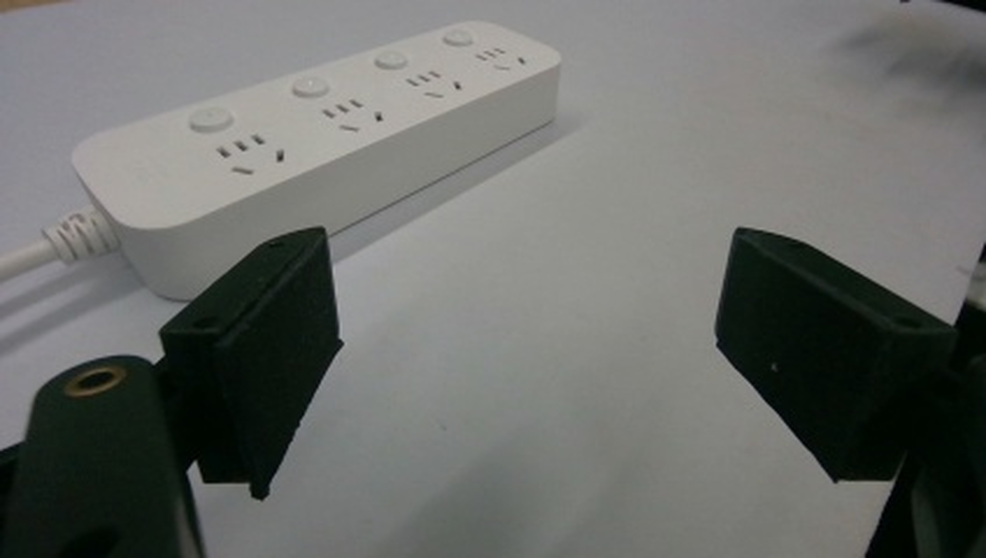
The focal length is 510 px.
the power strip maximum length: 19.2 cm
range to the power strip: 17.4 cm
